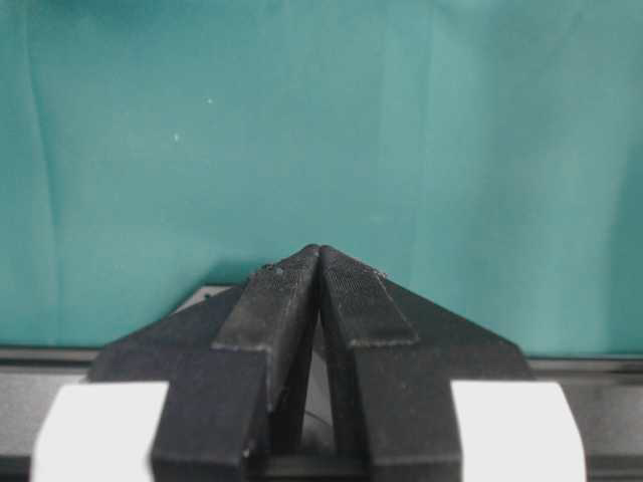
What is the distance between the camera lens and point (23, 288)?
1.410 ft

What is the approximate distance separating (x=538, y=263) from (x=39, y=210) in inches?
13.12

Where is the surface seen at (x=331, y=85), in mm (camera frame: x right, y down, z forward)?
(13, -93, 394)

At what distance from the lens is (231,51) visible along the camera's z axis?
38.6 cm

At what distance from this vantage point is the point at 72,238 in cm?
42.0

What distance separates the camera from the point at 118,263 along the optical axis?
426 millimetres

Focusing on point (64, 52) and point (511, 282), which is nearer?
point (64, 52)

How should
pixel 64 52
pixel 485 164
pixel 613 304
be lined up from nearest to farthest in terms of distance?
pixel 64 52, pixel 485 164, pixel 613 304

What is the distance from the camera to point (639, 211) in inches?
16.77

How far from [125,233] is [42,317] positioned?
0.284 feet

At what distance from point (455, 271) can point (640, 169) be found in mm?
137

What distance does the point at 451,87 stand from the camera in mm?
396

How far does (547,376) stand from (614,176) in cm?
15.1

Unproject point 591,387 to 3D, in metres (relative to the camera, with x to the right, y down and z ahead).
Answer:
(0.207, 0.110, 0.468)

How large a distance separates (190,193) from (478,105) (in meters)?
0.191

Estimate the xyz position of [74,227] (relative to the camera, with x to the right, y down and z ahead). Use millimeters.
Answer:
(-154, -6, 417)

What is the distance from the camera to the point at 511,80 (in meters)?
0.396

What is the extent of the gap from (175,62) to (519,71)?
0.694 feet

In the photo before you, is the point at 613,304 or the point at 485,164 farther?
the point at 613,304

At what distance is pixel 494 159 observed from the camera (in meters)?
0.412

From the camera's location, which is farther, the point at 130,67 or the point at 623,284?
the point at 623,284

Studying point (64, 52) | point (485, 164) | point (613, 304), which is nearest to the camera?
point (64, 52)

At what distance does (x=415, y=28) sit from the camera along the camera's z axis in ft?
1.262
